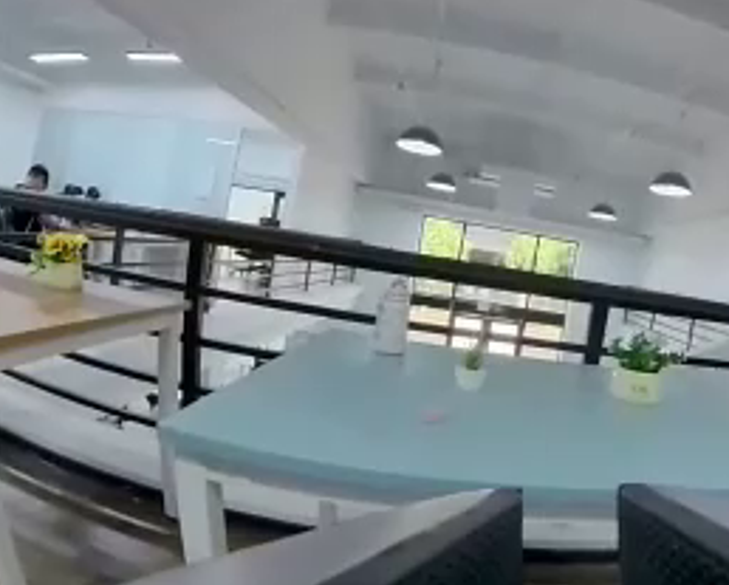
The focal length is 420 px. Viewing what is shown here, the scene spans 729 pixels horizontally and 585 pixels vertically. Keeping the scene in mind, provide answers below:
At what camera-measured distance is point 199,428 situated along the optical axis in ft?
2.042

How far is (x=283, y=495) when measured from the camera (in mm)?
593

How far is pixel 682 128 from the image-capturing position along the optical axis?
173.70 inches

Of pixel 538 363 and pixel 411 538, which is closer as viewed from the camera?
pixel 411 538

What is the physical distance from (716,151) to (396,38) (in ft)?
14.858

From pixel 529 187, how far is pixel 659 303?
5294 mm

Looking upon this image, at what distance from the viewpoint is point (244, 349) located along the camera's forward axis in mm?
1626

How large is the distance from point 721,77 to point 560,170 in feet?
9.330

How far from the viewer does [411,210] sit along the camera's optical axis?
6.655 m

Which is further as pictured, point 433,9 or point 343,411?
point 433,9

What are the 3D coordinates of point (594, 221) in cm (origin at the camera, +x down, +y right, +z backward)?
(-112.4, 341.7, -584.4)

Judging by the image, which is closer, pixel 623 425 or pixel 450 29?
pixel 623 425

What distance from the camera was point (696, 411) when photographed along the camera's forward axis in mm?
770

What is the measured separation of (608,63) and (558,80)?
759 mm

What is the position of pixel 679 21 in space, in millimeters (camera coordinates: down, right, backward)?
(-2718, 2705, -2876)

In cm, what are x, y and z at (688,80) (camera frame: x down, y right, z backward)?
(-254.9, 342.3, -357.5)

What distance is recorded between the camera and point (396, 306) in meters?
1.130

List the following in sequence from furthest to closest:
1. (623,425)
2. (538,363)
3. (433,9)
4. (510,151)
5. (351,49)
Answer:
(510,151)
(351,49)
(433,9)
(538,363)
(623,425)

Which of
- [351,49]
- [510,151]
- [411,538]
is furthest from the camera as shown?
[510,151]

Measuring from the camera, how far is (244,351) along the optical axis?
1625 millimetres

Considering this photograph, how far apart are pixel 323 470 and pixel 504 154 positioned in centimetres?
636.7

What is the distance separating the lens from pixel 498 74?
4.901 m

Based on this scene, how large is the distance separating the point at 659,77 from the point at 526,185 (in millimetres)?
2599
